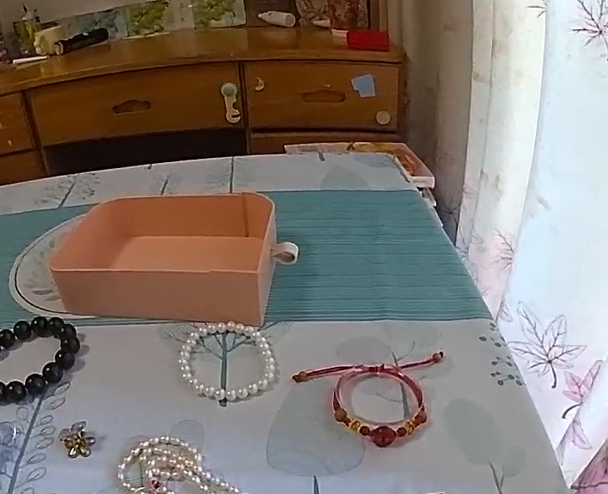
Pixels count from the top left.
From the camera's point of view, is pixel (176,420) or pixel (257,312) farther away? Return JSON.
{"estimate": "pixel (257,312)"}
From the camera's point of view, is pixel (525,472) or pixel (577,290) farther away? Return JSON.
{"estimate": "pixel (577,290)"}
From the camera's point of view, is pixel (600,261) or pixel (95,88) farther away? Return JSON.
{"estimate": "pixel (95,88)"}
